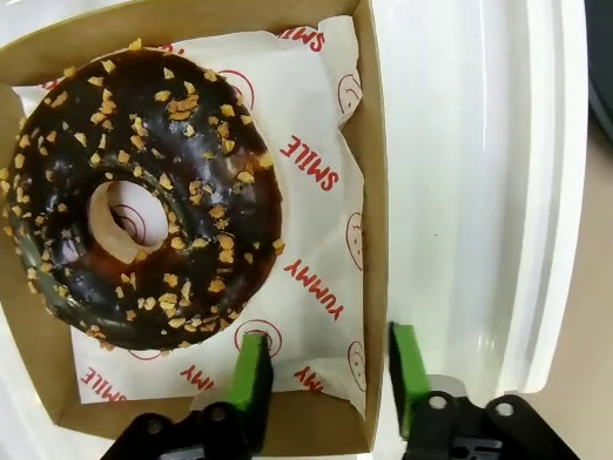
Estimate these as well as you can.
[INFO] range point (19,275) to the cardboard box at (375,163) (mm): 132
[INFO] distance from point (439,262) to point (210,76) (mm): 100
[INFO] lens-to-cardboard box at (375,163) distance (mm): 117
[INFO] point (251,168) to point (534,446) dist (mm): 99
